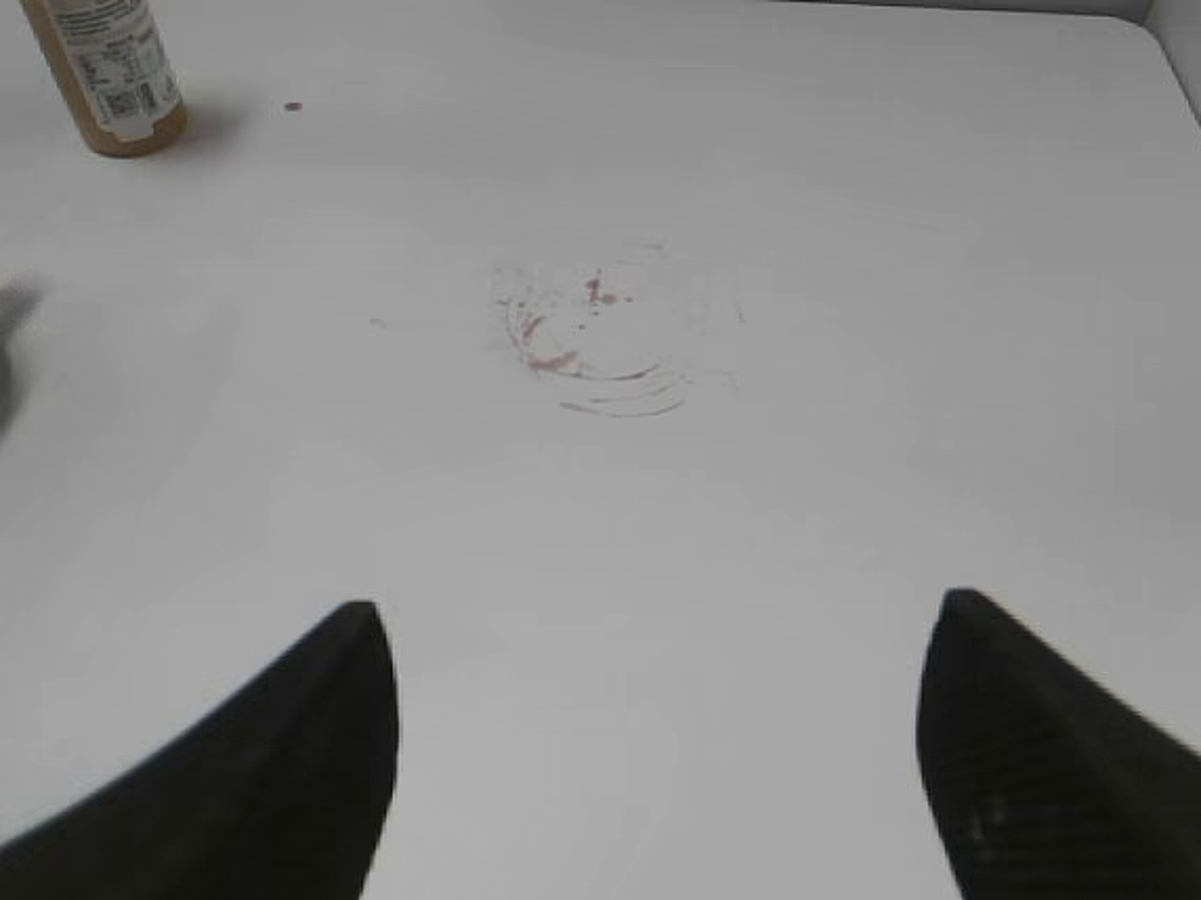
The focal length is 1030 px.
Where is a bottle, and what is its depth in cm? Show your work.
Location: (99, 43)
Edges: (61, 87), (161, 42)
Size in pixels = √((161 − 61)² + (87 − 42)²) = 110 px
Physical size ≈ 4.9 cm
Depth = focal length × physical size / size in pixels = 1030 × 4.9 / 110 = 45.9 cm
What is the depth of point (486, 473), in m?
0.392
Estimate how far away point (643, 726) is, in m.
0.330
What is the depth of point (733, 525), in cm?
38.0
